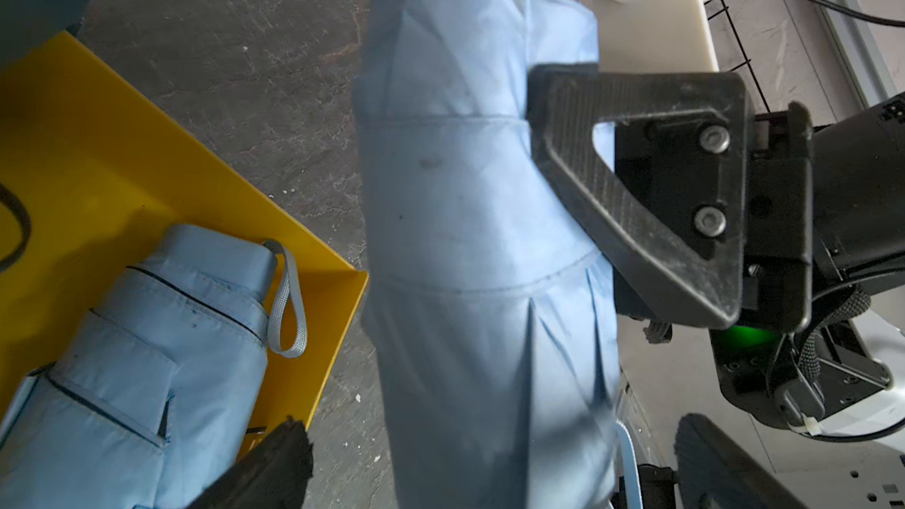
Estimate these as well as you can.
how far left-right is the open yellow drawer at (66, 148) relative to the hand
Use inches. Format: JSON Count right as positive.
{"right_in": -7.8}

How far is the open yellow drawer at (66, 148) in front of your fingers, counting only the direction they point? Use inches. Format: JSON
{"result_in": 4.8}

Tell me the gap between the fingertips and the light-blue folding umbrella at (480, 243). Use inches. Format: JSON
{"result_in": 2.0}

